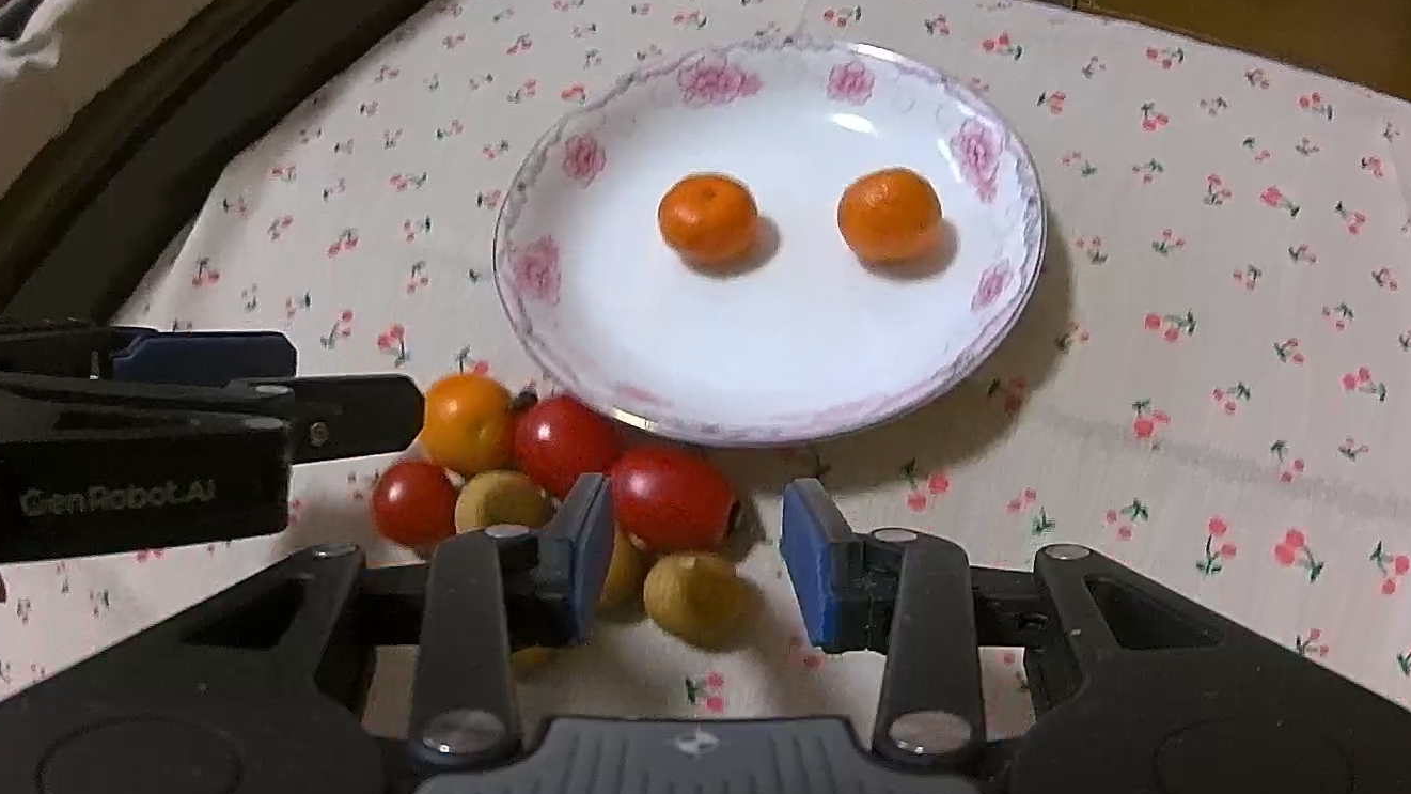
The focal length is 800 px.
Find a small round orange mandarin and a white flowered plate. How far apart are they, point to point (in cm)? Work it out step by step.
Small round orange mandarin: pixel (708, 217), depth ≈ 26.7 cm
White flowered plate: pixel (792, 346), depth ≈ 25.6 cm
Gap across the image ≈ 5.1 cm
Depth gap = 26.7 − 25.6 = 1.1 cm
Distance = √(gap across the image² + depth gap²) = √(5.1² + 1.1²) = 5.2 cm
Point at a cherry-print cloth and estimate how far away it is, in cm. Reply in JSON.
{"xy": [1249, 386], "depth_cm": 21.9}
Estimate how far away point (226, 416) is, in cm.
12.3
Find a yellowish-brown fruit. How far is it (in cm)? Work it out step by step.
Pixel: (696, 597)
Opposite edges: (648, 571), (745, 620)
Apparent size = √((745 − 648)² + (620 − 571)²) = 109 px
Physical size ≈ 2.9 cm
Distance = focal length × physical size / apparent size = 800 × 2.9 / 109 = 21.3 cm
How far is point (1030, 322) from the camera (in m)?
0.252
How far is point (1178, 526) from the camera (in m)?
0.198
